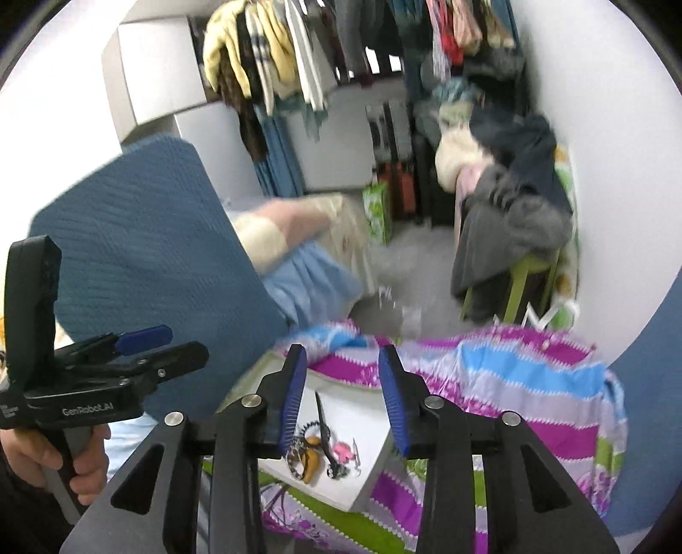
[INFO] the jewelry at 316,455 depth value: 14 in.
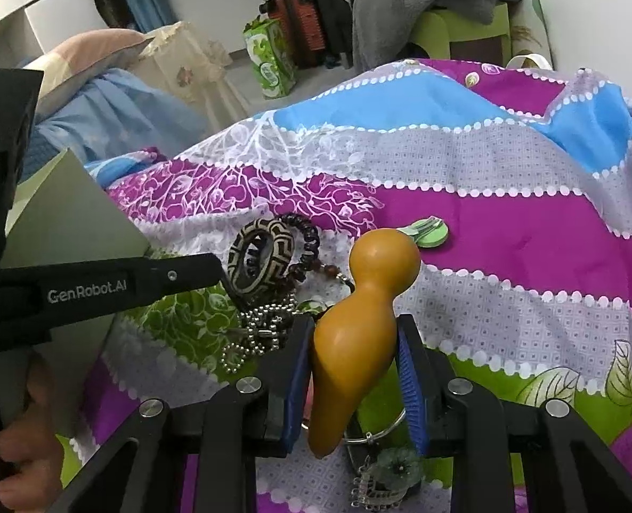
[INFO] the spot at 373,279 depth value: 5 in.
